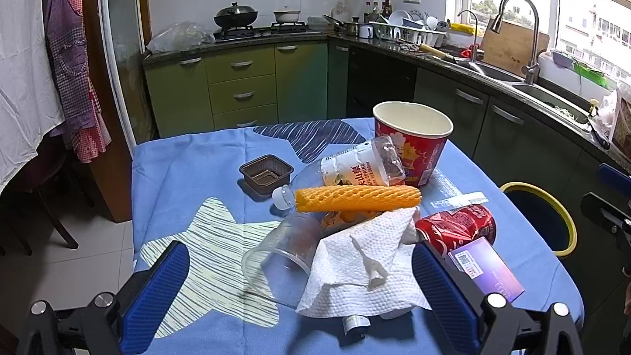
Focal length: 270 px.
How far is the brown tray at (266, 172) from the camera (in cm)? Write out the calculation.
Physical span ≈ 7.3 cm
Edges: (247, 186), (284, 161)
Span in the image = sqrt((284 - 247)^2 + (186 - 161)^2) = 45 px
Depth = focal length * physical span / span in the image = 270 * 7.3 / 45 = 43.8 cm
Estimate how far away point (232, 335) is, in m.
0.221
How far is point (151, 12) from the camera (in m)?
1.567
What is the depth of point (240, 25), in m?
1.663
